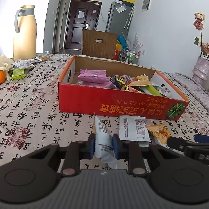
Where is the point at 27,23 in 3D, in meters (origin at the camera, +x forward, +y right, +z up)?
(0.396, -0.379, 0.405)

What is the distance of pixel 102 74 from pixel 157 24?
1.795 meters

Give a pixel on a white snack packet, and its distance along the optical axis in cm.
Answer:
(103, 136), 12.7 cm

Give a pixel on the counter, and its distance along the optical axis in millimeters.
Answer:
(25, 115), 214 millimeters

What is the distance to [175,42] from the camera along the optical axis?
1.088 metres

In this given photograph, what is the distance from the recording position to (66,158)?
7.0cm

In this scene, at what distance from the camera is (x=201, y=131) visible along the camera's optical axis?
0.284 meters

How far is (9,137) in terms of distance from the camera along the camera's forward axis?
16.0 cm

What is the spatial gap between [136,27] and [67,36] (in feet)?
9.755

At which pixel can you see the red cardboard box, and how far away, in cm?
(118, 106), 25.0 cm

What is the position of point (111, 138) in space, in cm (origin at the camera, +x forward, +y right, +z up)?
(12.9, 0.8, -3.8)

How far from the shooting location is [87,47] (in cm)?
110.1

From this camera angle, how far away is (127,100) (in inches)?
9.52

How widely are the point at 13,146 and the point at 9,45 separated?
3.168 m

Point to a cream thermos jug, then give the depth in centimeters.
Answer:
(25, 32), 41.6 centimeters

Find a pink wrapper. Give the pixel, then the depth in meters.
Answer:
(93, 75), 0.271 meters

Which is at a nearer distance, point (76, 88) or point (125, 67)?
point (76, 88)

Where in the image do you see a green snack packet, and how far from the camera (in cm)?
(18, 74), 32.3 cm

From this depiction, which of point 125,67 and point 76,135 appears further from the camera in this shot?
point 125,67

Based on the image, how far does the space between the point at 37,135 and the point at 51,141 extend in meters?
0.031

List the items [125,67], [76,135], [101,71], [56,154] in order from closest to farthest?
[56,154] < [76,135] < [101,71] < [125,67]

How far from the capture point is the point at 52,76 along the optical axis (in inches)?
14.99

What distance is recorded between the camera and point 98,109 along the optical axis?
0.252 metres
